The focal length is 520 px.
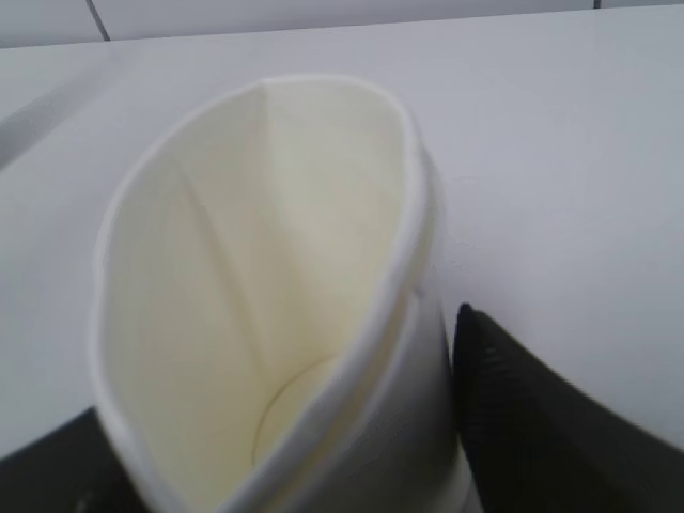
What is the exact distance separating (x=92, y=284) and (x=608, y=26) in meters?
0.297

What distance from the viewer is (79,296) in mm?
220

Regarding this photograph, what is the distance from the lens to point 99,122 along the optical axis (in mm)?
351

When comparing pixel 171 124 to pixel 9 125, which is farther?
pixel 9 125

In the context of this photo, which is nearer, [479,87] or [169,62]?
[479,87]

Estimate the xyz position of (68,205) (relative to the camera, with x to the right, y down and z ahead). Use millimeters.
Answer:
(-145, -17, 278)

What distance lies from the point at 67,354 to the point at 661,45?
30.6 centimetres

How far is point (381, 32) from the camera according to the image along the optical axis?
0.360m

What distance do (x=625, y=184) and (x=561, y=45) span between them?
0.416ft

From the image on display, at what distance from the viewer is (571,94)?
0.251m

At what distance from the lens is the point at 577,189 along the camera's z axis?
7.91 inches

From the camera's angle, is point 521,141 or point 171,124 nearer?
point 521,141

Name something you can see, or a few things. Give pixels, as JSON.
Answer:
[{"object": "cup", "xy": [267, 278]}]

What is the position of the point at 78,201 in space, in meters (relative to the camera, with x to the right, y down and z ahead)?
(-0.140, -0.019, 0.279)

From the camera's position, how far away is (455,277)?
0.597 ft

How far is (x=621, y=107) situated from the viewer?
0.769 feet

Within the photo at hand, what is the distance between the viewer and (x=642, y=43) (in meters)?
0.273

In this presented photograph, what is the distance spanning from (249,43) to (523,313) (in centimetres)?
31.8
